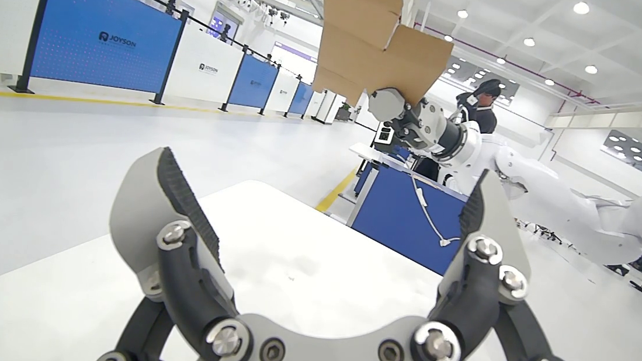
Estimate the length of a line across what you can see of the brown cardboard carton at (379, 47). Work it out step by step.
Real size: about 14.9 cm
Endpoints: (323, 26), (441, 71)
Size in the image = sqrt((441 - 323)^2 + (71 - 26)^2) = 126 px
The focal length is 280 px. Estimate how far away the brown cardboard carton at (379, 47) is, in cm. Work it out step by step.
Depth = focal length * real size / size in the image = 280 * 14.9 / 126 = 33.1 cm
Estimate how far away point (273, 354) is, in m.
0.061
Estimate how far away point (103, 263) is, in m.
0.311
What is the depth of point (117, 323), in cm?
25.6
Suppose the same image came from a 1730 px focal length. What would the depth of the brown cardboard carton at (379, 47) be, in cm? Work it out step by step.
Depth = focal length * real size / size in the image = 1730 * 14.9 / 126 = 204.6 cm
